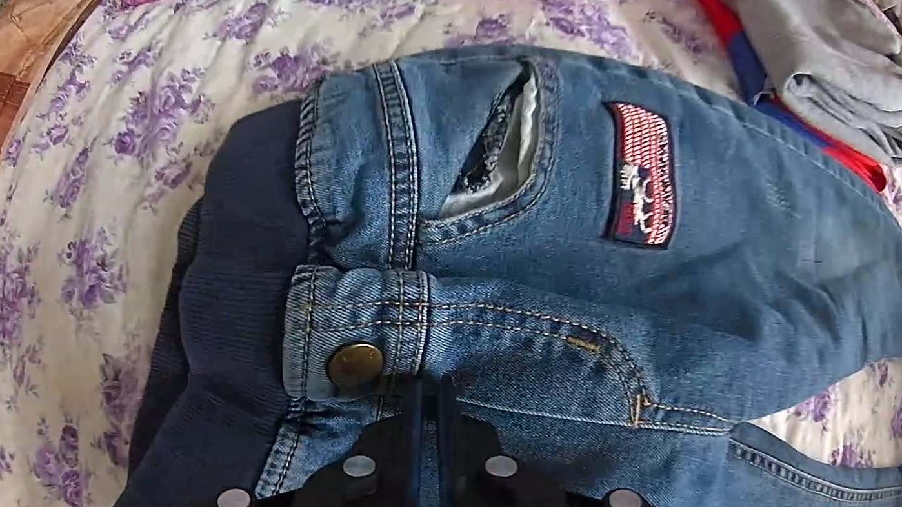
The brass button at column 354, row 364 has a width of 1.6 cm.
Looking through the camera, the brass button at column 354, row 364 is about 10.7 cm away.
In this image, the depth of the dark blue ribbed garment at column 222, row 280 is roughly 11.1 cm.
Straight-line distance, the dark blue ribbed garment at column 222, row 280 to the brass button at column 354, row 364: 4.9 cm.
